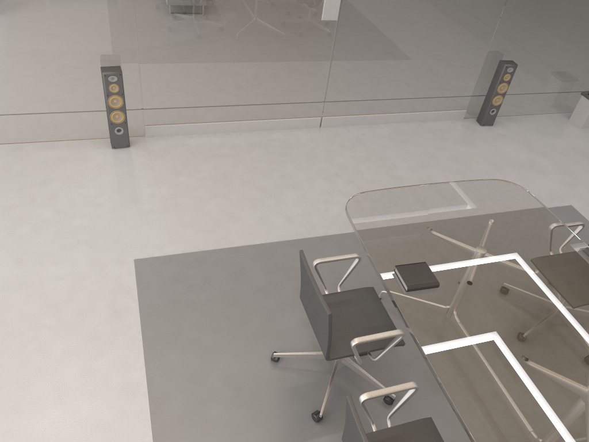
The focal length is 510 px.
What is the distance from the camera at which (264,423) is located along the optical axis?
2697mm

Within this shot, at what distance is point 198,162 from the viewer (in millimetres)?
4452

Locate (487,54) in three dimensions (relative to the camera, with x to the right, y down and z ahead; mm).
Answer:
(1977, -1700, 5226)

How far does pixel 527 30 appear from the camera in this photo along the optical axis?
5172 mm

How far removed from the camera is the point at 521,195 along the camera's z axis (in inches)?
131

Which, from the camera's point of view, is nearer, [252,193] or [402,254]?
[402,254]

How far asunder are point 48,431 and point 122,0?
3035mm

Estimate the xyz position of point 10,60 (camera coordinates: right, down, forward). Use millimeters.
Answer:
(-2178, -1233, 3913)

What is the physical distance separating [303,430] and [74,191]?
254 cm

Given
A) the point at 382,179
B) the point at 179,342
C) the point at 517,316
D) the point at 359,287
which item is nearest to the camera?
the point at 517,316

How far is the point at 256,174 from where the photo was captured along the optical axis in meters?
4.42

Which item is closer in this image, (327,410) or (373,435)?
(373,435)

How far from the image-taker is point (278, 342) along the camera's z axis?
10.2 feet

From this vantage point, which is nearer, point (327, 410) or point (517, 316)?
point (517, 316)

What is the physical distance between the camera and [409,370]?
10.0 ft

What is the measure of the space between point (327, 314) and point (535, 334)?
1.02m

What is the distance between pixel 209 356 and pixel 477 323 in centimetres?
150

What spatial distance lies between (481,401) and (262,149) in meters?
3.15

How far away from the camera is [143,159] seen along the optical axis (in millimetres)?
4398

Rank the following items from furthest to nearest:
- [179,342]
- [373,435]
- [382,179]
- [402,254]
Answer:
[382,179] → [179,342] → [402,254] → [373,435]

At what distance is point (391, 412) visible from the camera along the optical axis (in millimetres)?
2336

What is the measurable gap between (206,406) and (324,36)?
328 cm

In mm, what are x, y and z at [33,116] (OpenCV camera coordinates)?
(-2175, -869, 4245)
